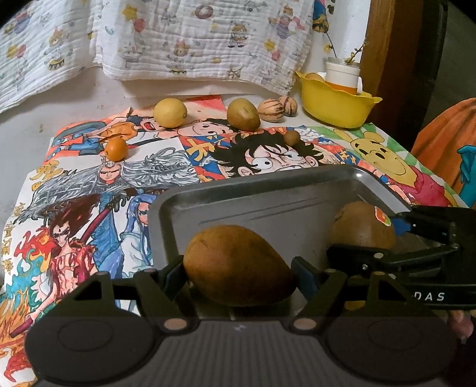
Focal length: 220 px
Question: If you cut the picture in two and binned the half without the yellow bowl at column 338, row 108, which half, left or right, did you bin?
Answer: left

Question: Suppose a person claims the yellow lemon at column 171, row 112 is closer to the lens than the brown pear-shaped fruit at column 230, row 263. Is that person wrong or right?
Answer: wrong

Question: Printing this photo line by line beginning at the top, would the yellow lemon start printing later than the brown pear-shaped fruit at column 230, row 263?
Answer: no

